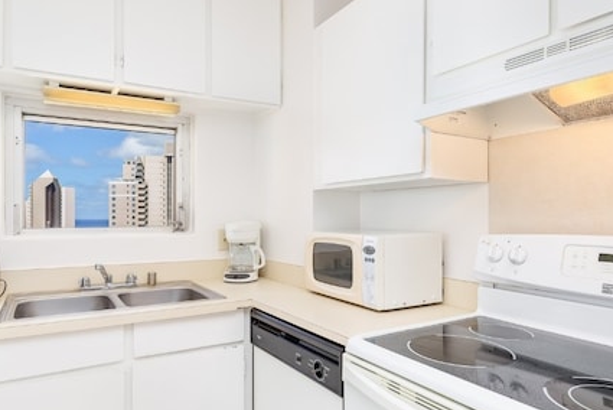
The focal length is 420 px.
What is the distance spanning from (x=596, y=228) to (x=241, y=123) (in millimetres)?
1840

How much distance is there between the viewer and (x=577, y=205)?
4.57ft

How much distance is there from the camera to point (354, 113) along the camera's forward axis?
70.6 inches

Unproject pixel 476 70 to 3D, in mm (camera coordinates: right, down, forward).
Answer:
(493, -394, 1295)

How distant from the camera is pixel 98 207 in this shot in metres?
2.22

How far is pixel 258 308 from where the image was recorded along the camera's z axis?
1.76 meters

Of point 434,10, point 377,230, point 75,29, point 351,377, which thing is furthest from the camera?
point 377,230

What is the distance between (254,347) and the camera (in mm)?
1809

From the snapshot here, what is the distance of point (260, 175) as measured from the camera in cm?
253

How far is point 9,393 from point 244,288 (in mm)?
1061

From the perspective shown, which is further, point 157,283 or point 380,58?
point 157,283

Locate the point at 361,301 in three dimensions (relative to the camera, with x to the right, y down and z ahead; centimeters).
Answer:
(20, 37, 162)

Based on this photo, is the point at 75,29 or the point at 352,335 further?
the point at 75,29

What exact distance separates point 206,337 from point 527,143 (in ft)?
4.64

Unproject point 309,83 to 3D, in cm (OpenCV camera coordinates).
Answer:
(1, -60, 211)

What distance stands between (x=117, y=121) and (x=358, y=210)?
140cm

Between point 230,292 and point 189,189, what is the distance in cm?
75

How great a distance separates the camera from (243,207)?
2.54m

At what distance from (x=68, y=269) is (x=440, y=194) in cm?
178

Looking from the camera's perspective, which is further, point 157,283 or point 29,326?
point 157,283

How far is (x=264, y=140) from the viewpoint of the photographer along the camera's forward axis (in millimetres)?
2496

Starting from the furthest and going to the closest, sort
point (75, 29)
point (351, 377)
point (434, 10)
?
point (75, 29) > point (434, 10) > point (351, 377)

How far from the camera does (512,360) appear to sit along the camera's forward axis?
1.10 meters
